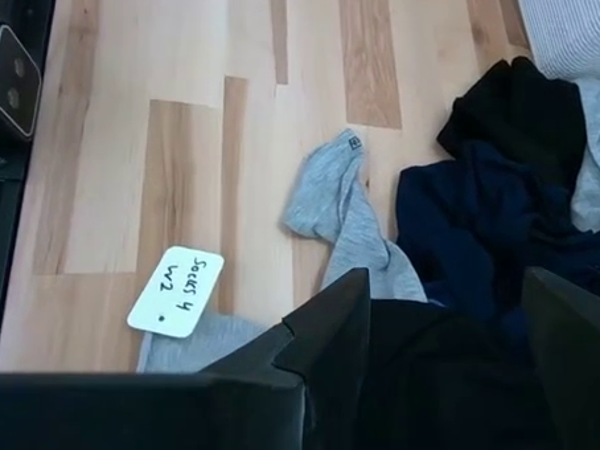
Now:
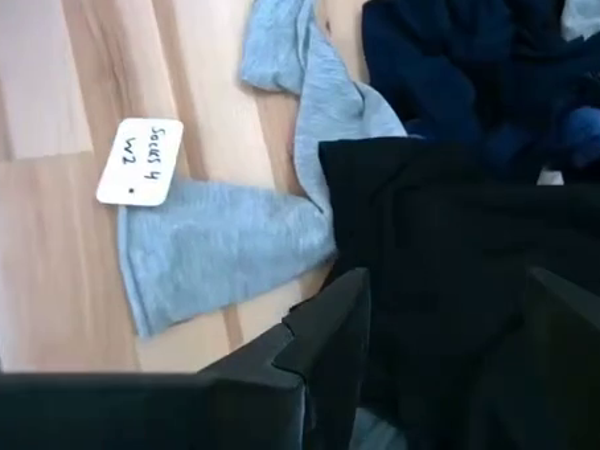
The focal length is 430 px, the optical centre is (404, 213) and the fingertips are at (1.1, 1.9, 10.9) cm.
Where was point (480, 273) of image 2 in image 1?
out of view
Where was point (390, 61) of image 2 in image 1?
[419, 226]
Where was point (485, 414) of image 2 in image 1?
out of view
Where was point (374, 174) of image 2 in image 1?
[395, 333]
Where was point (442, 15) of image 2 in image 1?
[470, 193]
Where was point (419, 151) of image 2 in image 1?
[437, 318]
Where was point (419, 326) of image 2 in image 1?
out of view
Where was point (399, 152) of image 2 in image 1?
[419, 313]
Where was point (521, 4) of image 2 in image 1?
[541, 196]
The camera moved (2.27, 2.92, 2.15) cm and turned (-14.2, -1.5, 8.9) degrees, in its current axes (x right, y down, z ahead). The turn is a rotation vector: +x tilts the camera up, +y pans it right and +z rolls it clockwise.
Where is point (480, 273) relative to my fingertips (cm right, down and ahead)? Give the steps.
Same point in image 1: out of view, so can't triangulate
Depth by eye ≈ 21.7 cm
Right of the camera = (x - centre x) × depth / focal length = (480 - 404) × 21.7 / 430 = 3.8 cm
Down from the camera = (y - centre y) × depth / focal length = (273 - 213) × 21.7 / 430 = 3.0 cm
Offset = (right, down, depth) - fingertips = (3.8, 3.0, 21.7) - (1.1, 1.9, 10.9) = (2.7, 1.1, 10.8) cm
Would the fingertips close on that exact spot? no
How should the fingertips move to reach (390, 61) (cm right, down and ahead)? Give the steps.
Same point in image 1: (419, 226)
Lens distortion: small
Without the rotation = (419, 226) rotated by (14.2, 1.5, -8.9) degrees = (424, 115)
Disparity in y = 115 - 61 = 54 px
Pixels from centre = 115 - 213 = -98 px
Depth = (focal length × move down - pixels from centre × move ahead) / disparity = (430 × 2.92 - (-98) × 2.15) / 54 = (1255.6 - (-210.7)) / 54 = 1466.3 / 54 = 27.2 cm
Right of the camera = (x - centre x) × depth / focal length = (390 - 404) × 27.2 / 430 = -0.9 cm
Down from the camera = (y - centre y) × depth / focal length = (61 - 213) × 27.2 / 430 = -9.6 cm
Offset = (right, down, depth) - fingertips = (-0.9, -9.6, 27.2) - (1.1, 1.9, 10.9) = (-2.0, -11.5, 16.3) cm
Would the fingertips close on that exact spot? no
